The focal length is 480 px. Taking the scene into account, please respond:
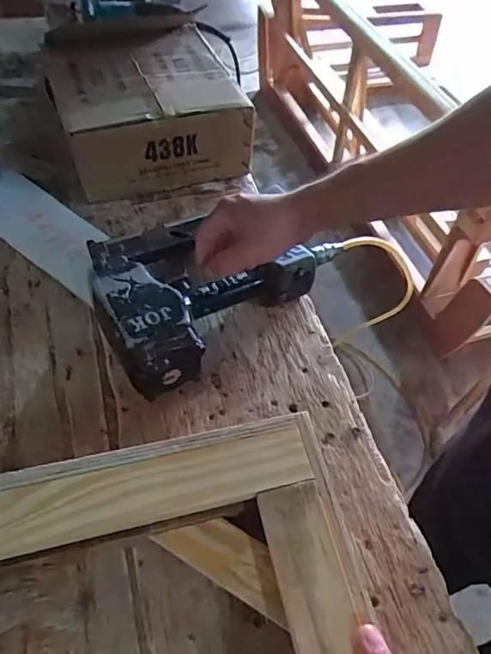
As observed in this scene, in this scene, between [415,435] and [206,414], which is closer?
[206,414]

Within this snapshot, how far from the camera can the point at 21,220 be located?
60.8 centimetres

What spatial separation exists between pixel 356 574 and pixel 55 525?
0.690 feet

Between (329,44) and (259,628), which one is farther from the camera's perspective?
(329,44)

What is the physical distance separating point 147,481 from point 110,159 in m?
0.43

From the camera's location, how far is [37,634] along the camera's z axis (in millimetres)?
365

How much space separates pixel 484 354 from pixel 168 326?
1196 millimetres

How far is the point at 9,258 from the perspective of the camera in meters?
0.58

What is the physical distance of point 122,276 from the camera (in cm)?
49.4

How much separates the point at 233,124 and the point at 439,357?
1040 mm

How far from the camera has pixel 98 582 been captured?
390 millimetres

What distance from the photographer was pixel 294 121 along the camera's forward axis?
2037 millimetres

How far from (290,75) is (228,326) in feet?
6.19

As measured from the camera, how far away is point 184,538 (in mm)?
382

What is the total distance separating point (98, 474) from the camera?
34.8 centimetres

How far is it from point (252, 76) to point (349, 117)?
38.71 inches

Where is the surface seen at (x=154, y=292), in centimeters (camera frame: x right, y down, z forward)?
(-9.2, -3.5, 47.8)

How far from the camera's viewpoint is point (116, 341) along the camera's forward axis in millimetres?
445

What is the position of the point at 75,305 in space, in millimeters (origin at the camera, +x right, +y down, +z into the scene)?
(-197, -25, 552)

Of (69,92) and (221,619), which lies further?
(69,92)

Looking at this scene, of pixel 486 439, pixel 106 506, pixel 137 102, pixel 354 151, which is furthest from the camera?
pixel 354 151

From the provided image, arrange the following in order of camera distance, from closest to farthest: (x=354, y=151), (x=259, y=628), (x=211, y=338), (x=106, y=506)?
1. (x=106, y=506)
2. (x=259, y=628)
3. (x=211, y=338)
4. (x=354, y=151)

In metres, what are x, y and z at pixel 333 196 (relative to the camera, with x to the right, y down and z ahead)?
(0.071, -0.106, 0.385)
